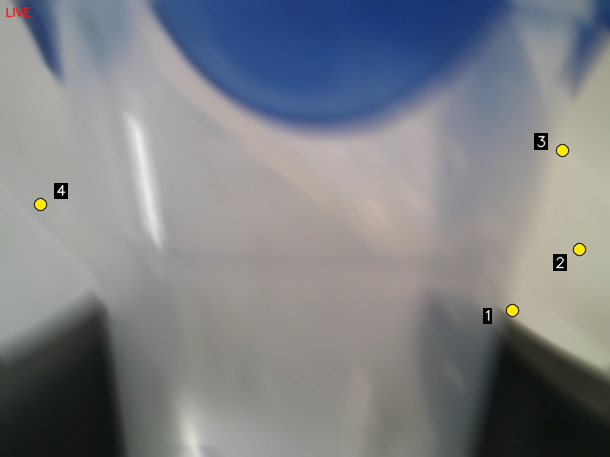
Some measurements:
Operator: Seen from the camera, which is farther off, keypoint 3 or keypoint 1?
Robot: keypoint 1
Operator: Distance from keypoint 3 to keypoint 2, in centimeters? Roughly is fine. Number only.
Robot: 9
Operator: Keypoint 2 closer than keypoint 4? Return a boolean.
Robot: True
